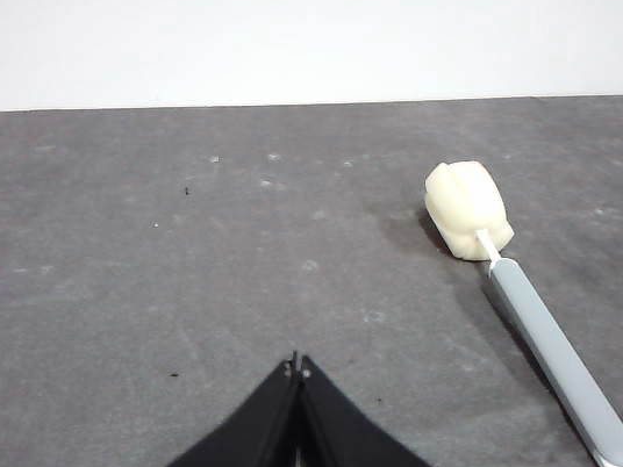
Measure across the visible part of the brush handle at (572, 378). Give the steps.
Physical size ≈ 2.0 cm
Edges: (555, 390), (587, 369)
Size in pixels = √((587 − 555)² + (390 − 369)²) = 38 px
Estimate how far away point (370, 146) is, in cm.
60.9
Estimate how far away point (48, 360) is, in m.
0.30
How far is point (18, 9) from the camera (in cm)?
62.7
